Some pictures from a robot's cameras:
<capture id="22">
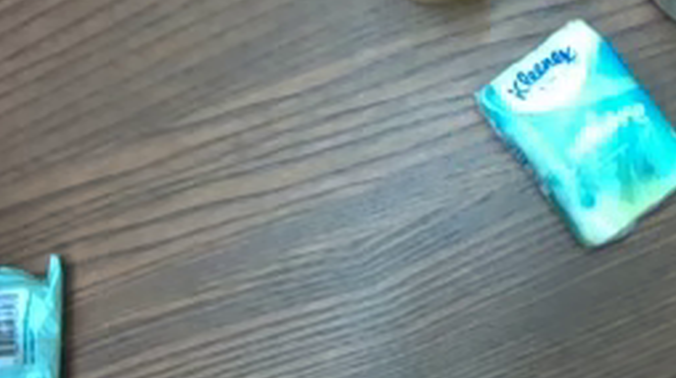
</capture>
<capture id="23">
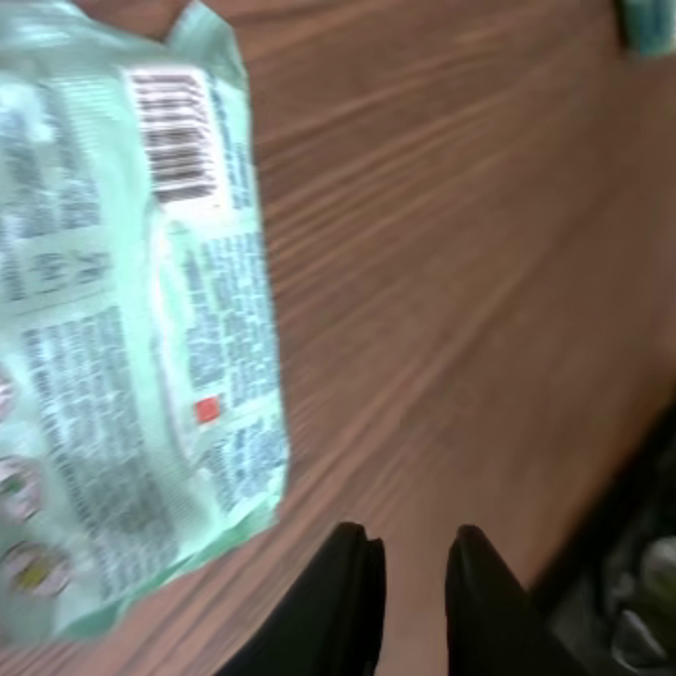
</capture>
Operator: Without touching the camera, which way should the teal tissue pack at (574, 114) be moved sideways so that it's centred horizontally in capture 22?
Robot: Left.
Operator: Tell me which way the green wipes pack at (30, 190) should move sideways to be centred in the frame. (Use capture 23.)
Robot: Right.
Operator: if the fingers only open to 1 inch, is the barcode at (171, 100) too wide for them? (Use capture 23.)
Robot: No.
